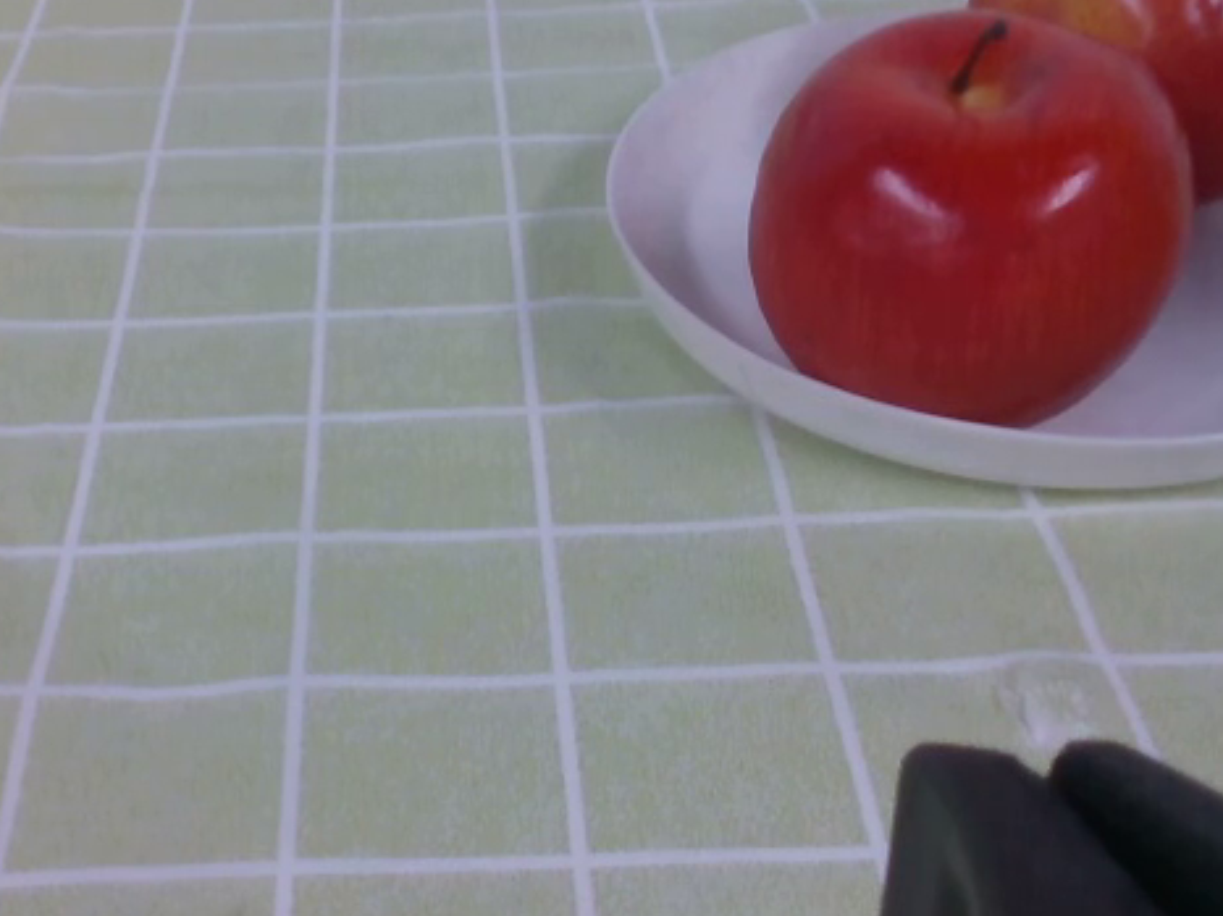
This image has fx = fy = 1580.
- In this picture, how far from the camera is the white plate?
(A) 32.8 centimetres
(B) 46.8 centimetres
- A
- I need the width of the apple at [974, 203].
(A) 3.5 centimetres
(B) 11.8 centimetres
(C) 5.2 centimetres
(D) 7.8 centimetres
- D
